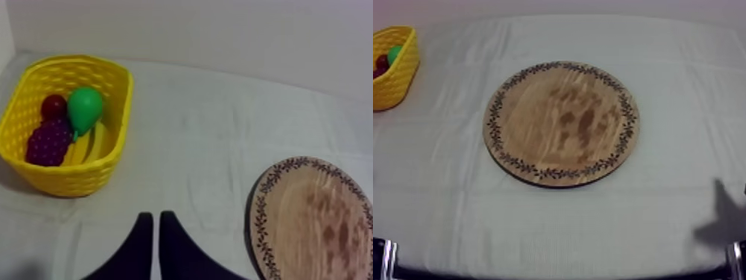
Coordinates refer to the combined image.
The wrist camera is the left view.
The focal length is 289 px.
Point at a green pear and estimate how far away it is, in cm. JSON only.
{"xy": [84, 107], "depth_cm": 46.6}
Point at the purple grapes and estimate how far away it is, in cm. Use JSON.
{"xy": [48, 143], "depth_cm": 43.4}
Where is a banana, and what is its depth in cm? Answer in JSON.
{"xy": [98, 142], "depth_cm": 49.8}
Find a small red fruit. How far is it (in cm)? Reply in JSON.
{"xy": [53, 106], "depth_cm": 47.9}
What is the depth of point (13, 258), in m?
0.382
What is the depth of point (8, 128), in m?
0.395
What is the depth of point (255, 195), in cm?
46.0
